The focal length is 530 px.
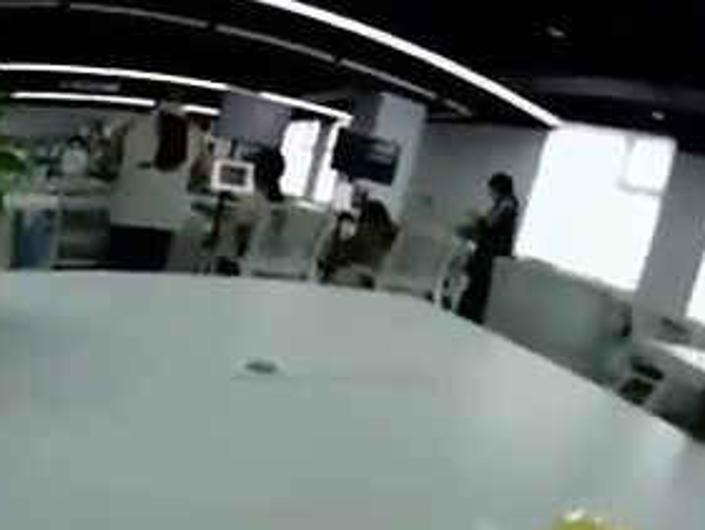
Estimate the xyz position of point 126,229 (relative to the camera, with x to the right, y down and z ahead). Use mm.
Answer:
(-1178, -247, 2653)

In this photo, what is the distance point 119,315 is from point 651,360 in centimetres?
223.0

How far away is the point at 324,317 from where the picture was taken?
3.175ft

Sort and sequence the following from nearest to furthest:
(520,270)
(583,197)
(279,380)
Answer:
(279,380)
(520,270)
(583,197)

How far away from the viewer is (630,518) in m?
0.43

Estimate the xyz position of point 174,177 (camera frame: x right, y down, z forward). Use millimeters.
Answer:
(-913, -501, 2665)

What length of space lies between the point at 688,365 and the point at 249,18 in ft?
15.44

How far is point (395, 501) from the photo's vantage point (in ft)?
1.27

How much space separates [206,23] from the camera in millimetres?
4833

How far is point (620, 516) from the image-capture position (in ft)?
1.41

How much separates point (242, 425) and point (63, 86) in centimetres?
690.1

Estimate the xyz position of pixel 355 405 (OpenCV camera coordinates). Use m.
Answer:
(0.003, 0.154, 0.570)

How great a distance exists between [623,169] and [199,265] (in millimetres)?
4204

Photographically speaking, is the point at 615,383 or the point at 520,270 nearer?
the point at 520,270

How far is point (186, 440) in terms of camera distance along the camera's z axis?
1.365ft

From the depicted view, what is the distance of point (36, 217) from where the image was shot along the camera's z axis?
2.81m

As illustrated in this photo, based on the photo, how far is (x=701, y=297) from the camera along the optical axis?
411.4cm

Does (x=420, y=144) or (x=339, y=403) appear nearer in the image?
(x=339, y=403)

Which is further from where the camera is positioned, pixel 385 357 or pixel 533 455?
pixel 385 357

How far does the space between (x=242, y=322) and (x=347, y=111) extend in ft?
21.45

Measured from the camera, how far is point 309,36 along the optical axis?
5156mm

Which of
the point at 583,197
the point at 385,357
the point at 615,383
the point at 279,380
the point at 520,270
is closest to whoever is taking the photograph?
the point at 279,380

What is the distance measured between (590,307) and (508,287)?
30.4cm
